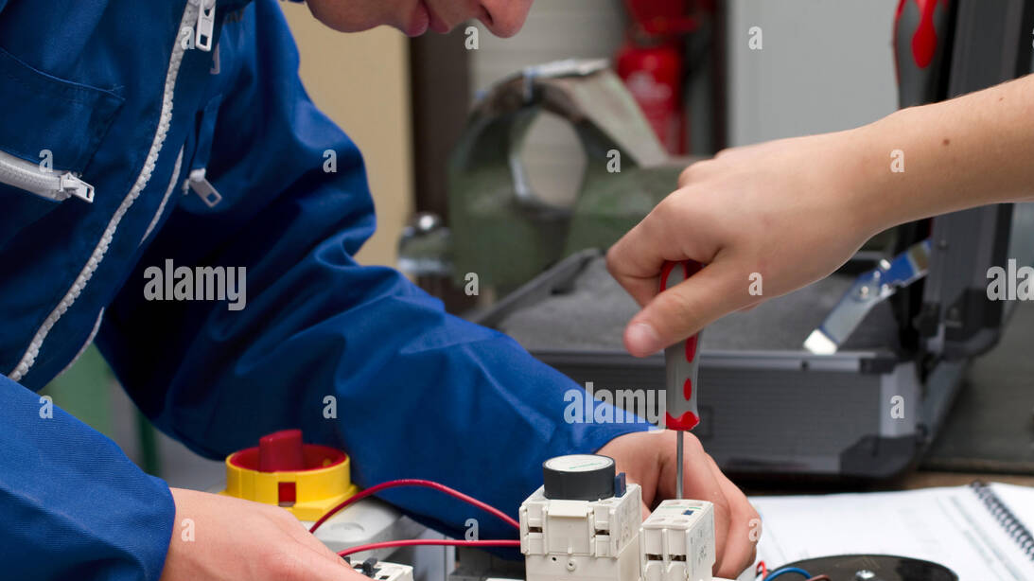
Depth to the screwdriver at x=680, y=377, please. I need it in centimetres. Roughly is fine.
Roughly 131 cm.
